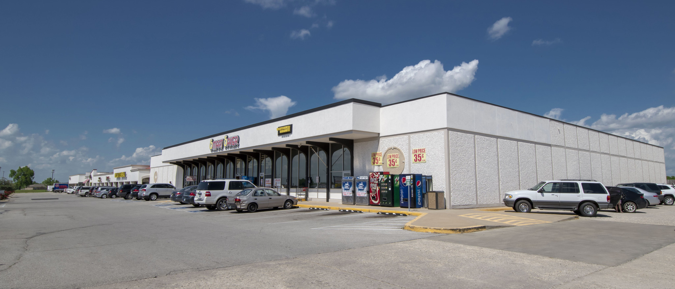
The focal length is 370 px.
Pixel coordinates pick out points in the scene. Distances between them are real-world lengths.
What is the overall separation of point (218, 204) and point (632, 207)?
22.5 meters

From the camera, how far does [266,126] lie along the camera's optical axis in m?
30.8

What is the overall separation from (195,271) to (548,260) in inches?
272

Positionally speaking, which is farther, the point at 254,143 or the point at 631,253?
the point at 254,143

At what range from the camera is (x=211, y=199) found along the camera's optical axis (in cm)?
2159

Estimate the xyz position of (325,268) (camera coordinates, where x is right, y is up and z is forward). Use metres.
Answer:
(-0.23, -2.29, 6.92)

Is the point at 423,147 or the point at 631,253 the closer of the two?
the point at 631,253

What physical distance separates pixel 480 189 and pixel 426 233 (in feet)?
36.7

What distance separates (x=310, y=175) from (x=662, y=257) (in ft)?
74.4

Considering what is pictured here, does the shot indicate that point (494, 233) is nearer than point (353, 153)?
Yes

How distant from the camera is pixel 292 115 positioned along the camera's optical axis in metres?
27.7

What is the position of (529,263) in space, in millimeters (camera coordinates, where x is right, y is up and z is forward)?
(3802, -2349, 7383)

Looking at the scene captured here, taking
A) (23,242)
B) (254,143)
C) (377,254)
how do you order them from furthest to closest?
(254,143), (23,242), (377,254)

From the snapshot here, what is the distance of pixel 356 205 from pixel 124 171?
70435 millimetres

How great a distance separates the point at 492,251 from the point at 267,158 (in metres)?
28.0

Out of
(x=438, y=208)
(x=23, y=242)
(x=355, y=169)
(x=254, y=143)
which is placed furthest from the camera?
(x=254, y=143)

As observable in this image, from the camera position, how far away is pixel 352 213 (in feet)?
60.6

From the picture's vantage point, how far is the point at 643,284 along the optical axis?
595 centimetres

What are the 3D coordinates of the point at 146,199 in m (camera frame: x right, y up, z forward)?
(-18.21, -5.22, 35.53)

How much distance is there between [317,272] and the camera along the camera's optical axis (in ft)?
21.5

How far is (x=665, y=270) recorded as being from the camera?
6.92 m

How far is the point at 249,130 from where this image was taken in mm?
33250

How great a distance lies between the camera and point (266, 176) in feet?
112
